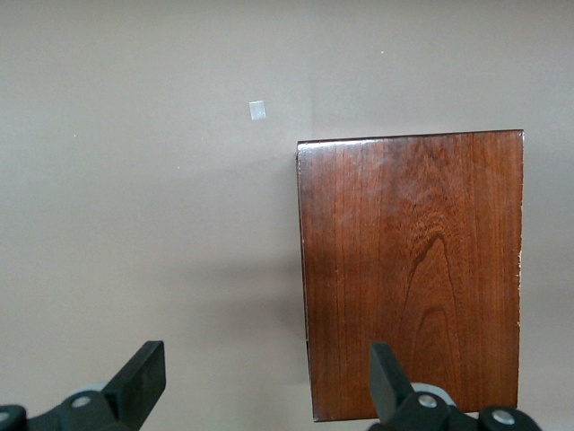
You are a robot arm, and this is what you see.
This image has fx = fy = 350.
Depth reading at the surface at (x=351, y=91)? Answer: ~58.1 cm
How much deeper does the surface at (x=255, y=413) sit in the image than the surface at (x=436, y=197)? Answer: ~25.2 cm
Of the surface at (x=418, y=154) and the surface at (x=190, y=219), which sits deeper in the scene? Answer: The surface at (x=190, y=219)
